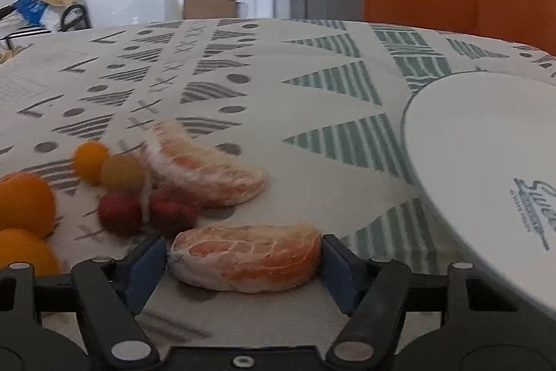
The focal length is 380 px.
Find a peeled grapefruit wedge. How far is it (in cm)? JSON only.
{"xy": [246, 257], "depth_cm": 14.1}
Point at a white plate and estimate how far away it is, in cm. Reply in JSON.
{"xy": [507, 172], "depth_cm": 19.0}
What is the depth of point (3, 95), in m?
0.331
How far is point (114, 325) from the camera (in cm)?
6.3
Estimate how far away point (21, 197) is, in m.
0.162
